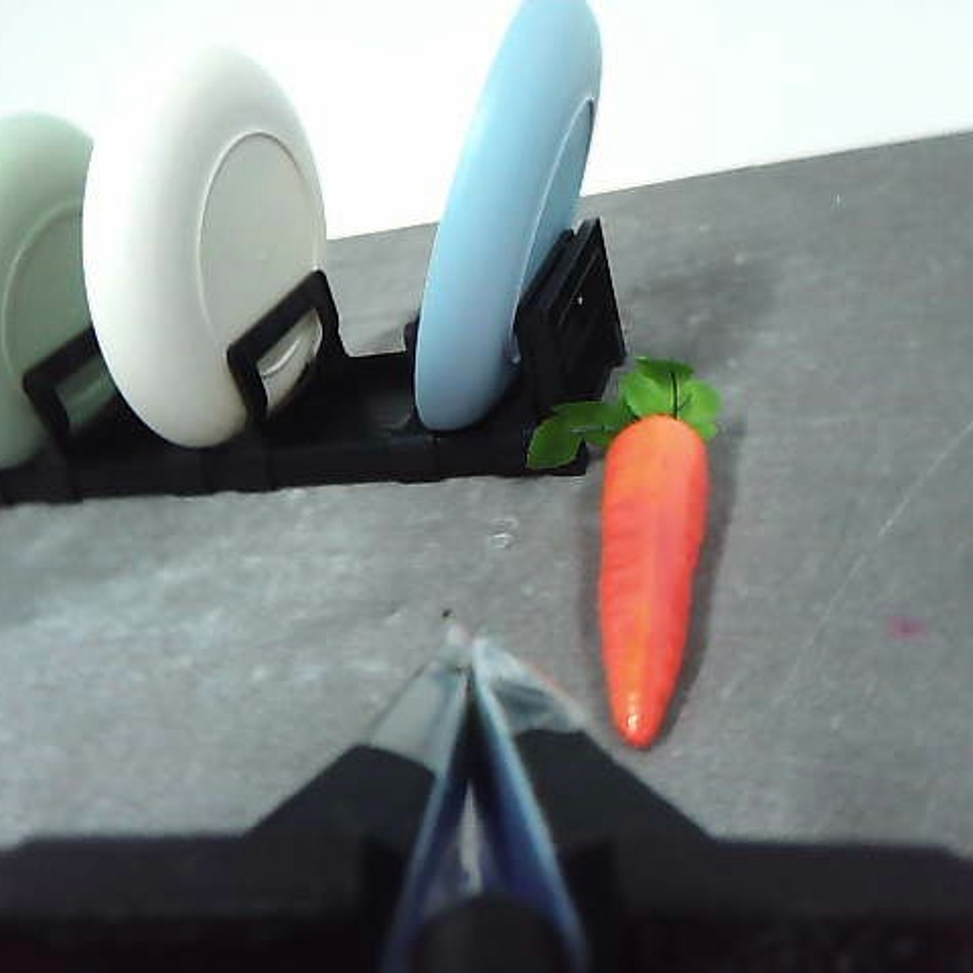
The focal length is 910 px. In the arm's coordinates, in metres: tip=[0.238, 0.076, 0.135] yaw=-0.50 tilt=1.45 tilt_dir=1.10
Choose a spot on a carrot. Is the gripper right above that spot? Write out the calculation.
Carrot: at (655, 430)
Where the gripper would land: below the image
Offset right in the image ≈ 0.055 m
Offset up in the image ≈ 0.211 m
Image right, in the arm's axes = (cos(yaw), sin(yaw)) = (cos(-0.50), sin(-0.50)) = (0.878, -0.479)
Image up, in the arm's axes = (-sin(yaw), cos(yaw)) = (0.479, 0.878)
Move = offset right × image right + offset up × image up = 0.055 × (0.878, -0.479) + 0.211 × (0.479, 0.878) = (0.149, 0.159) m
New position = tip + move = (0.238, 0.076) + (0.149, 0.159) = (0.387, 0.235) m
Distance to move = √(0.149² + 0.159²) = 0.218 m
Lined up (within 0.02 m)? 0.218 ≥ 0.02, so no
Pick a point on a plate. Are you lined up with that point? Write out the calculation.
Plate: at (205, 217)
Where the gripper would land: below the image
Offset right in the image ≈ -0.114 m
Offset up in the image ≈ 0.307 m
Image right, in the arm's axes = (cos(yaw), sin(yaw)) = (cos(-0.50), sin(-0.50)) = (0.878, -0.479)
Image up, in the arm's axes = (-sin(yaw), cos(yaw)) = (0.479, 0.878)
Move = offset right × image right + offset up × image up = -0.114 × (0.878, -0.479) + 0.307 × (0.479, 0.878) = (0.047, 0.324) m
New position = tip + move = (0.238, 0.076) + (0.047, 0.324) = (0.285, 0.400) m
Distance to move = √(0.047² + 0.324²) = 0.327 m
Lined up (within 0.02 m)? 0.327 ≥ 0.02, so no
